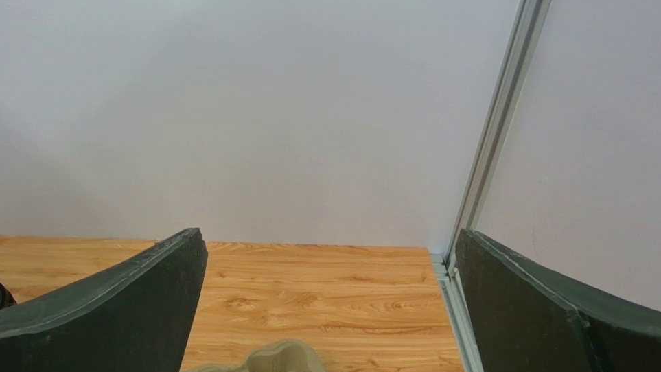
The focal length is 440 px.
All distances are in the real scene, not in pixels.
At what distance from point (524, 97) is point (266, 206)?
0.48 m

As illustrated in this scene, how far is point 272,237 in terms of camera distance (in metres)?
0.87

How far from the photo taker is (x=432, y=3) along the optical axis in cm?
62.9

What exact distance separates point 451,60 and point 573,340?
0.66 metres

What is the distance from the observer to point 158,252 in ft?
0.39

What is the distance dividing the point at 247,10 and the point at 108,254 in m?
0.52

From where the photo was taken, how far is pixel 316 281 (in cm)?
80.2

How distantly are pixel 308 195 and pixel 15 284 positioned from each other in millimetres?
522

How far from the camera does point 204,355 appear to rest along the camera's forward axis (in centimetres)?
66.5

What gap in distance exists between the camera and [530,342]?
95 millimetres

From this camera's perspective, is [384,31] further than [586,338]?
Yes

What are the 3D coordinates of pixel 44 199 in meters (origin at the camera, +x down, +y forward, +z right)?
(0.024, 0.800, -0.519)

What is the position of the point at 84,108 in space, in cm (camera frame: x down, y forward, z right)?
(-12.4, 70.4, -39.1)

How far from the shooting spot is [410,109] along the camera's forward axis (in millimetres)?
723

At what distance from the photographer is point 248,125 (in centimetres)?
73.0

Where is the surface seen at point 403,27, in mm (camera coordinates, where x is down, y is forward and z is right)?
(-233, 648, 108)

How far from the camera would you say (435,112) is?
0.73 metres

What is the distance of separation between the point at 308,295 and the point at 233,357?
0.17 m

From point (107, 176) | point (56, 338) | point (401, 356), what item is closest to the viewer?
point (56, 338)

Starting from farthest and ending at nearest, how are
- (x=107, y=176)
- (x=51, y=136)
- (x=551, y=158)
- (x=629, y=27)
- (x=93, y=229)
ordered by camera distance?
1. (x=93, y=229)
2. (x=107, y=176)
3. (x=51, y=136)
4. (x=551, y=158)
5. (x=629, y=27)

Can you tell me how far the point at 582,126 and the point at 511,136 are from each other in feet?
0.57

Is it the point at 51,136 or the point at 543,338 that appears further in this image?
the point at 51,136

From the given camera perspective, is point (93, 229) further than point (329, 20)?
Yes
